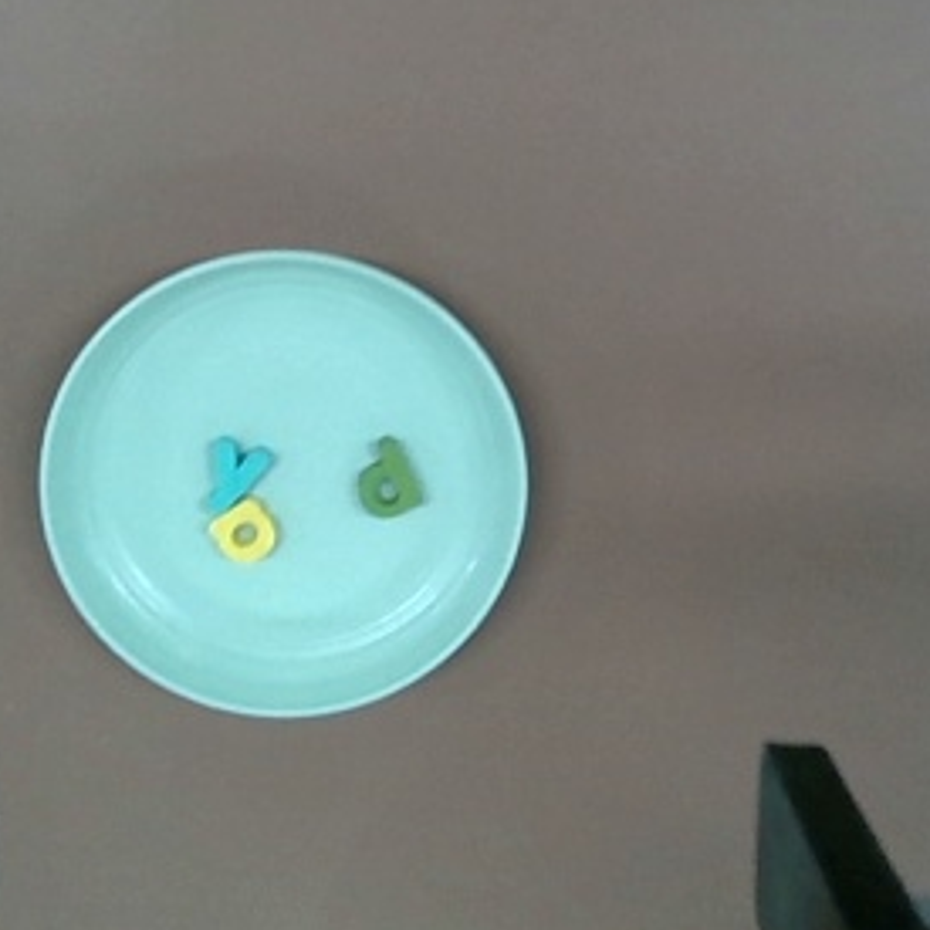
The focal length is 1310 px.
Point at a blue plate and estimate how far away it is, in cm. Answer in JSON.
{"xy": [302, 356], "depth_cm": 54.7}
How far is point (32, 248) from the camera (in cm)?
53.9
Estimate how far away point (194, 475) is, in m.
0.552
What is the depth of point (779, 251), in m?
0.553
